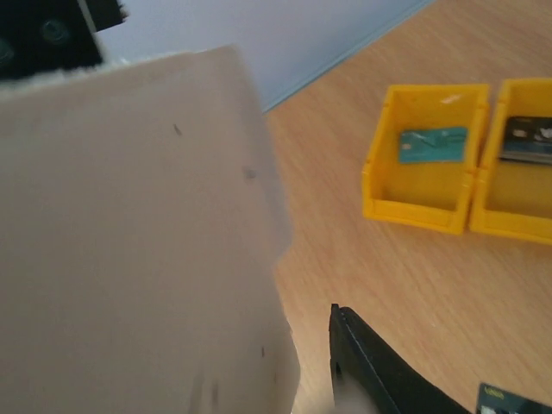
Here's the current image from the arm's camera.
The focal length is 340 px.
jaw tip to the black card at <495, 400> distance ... 37cm
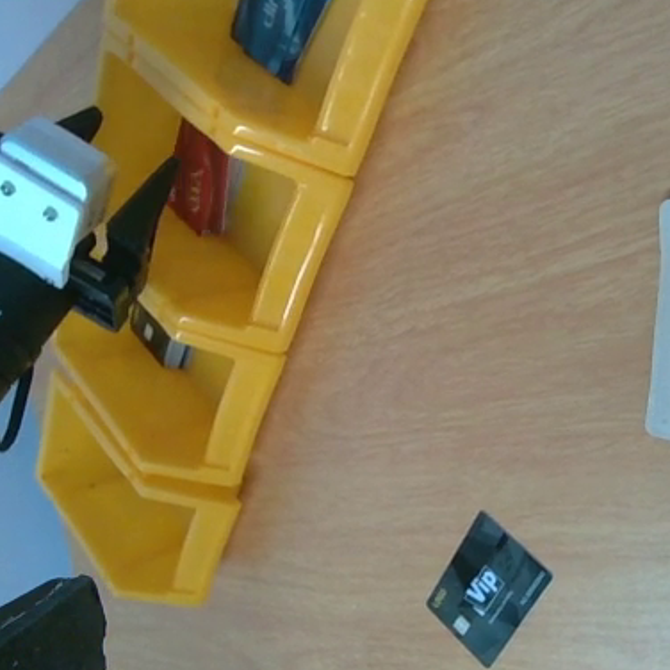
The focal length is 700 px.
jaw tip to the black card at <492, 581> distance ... 32cm
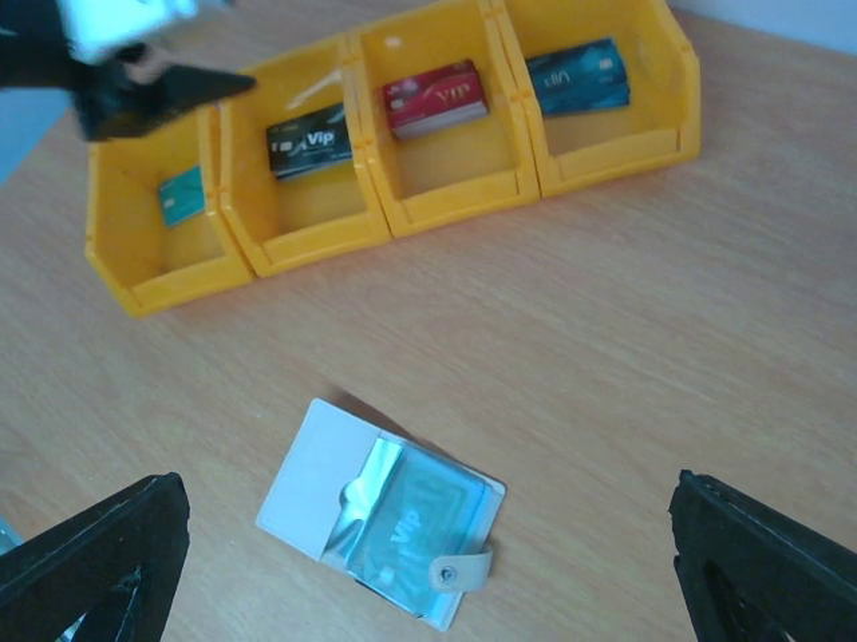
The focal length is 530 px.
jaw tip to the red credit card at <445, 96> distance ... 44cm
